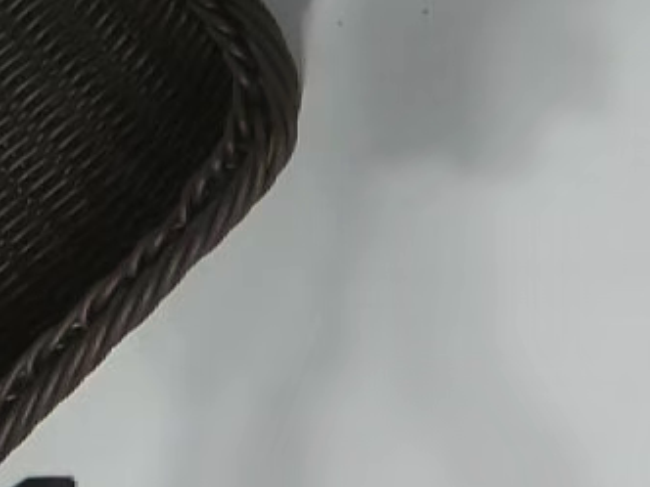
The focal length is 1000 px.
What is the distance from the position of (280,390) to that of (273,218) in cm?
6.3

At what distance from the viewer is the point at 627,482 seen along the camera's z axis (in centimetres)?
32.7

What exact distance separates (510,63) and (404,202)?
60 mm

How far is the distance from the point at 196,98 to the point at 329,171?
53 mm

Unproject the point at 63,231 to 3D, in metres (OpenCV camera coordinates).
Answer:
(-0.096, -0.004, 0.373)

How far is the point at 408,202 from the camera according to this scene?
1.164 ft

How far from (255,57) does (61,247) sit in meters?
0.122

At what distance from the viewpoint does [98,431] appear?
0.383 meters

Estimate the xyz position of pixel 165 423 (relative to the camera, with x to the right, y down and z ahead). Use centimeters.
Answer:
(-6.0, 6.8, 37.6)

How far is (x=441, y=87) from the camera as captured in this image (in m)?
0.353

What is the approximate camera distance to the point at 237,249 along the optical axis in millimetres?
371

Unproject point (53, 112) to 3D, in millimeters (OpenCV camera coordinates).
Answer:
(-99, -48, 374)

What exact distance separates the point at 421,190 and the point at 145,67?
0.350 ft

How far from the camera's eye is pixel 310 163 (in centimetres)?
36.7

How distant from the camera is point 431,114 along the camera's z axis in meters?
0.354

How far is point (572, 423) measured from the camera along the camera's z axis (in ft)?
1.093

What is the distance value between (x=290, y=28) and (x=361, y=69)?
3.1 centimetres

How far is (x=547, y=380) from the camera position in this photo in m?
0.336
